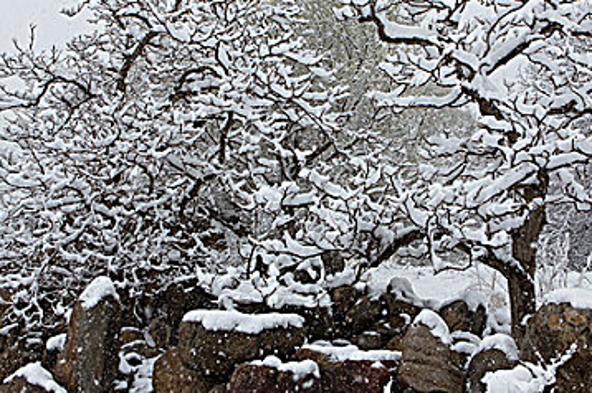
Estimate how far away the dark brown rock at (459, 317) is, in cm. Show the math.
Opposite edges: (437, 312), (487, 319)
Real size: about 40.3 cm
Apparent size = sqrt((487 - 437)^2 + (319 - 312)^2) = 50 px
Focal length: about 600 px
Depth = focal length * real size / apparent size = 600 * 40.3 / 50 = 483.6 cm
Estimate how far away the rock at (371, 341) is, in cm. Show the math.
Opposite edges: (351, 340), (387, 340)
Real size: about 29.4 cm
Apparent size = 387 - 351 = 36 px
Depth = focal length * real size / apparent size = 600 * 29.4 / 36 = 490.0 cm
